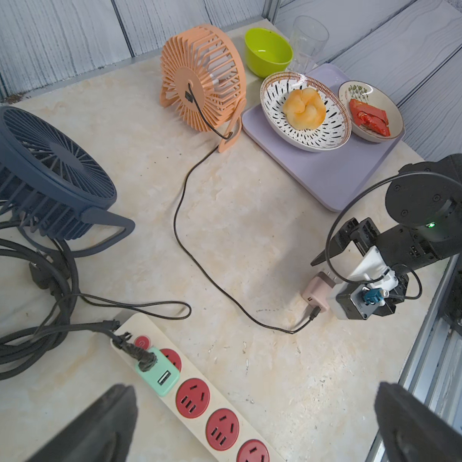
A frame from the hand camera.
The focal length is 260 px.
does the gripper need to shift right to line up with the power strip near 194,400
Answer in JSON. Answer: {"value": false}
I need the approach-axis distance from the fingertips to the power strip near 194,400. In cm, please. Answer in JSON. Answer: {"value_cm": 11.7}
